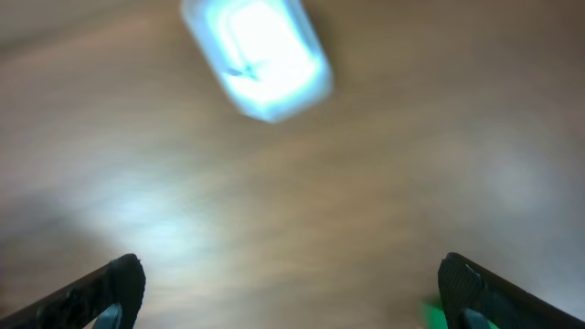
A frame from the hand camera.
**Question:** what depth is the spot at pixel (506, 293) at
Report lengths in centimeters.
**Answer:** 6.7 centimeters

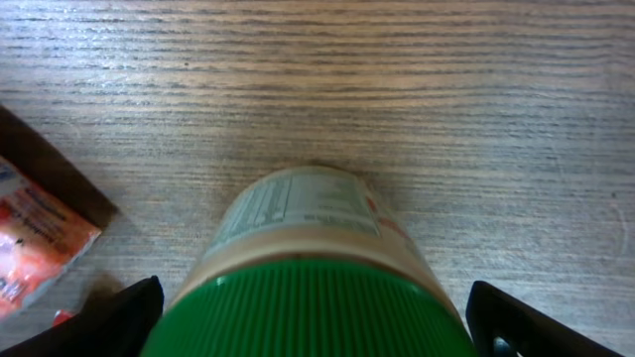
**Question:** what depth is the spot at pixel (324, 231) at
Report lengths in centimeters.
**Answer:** 6.8 centimeters

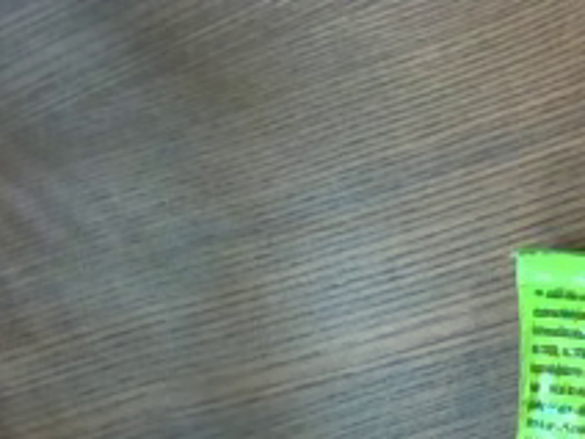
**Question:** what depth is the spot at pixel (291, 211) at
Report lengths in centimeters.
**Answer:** 27.2 centimeters

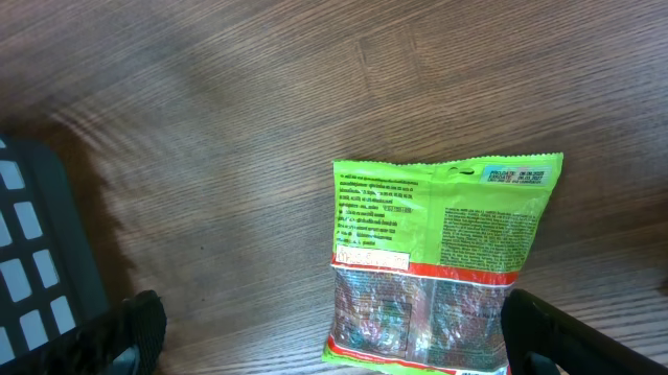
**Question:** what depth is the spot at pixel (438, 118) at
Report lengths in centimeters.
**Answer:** 24.0 centimeters

